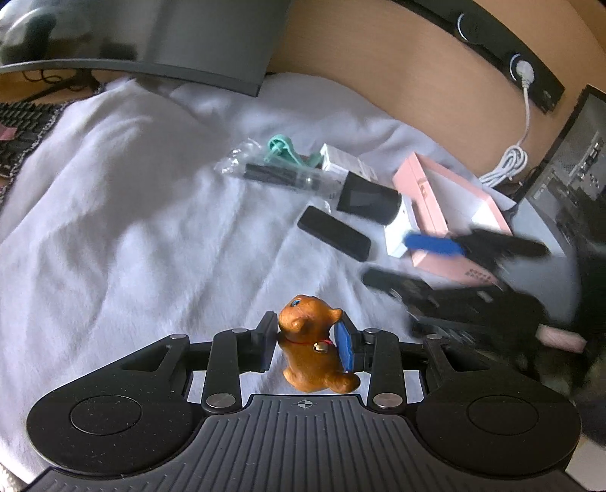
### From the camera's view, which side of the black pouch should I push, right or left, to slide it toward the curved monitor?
right

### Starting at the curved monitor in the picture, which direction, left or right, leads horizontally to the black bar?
right

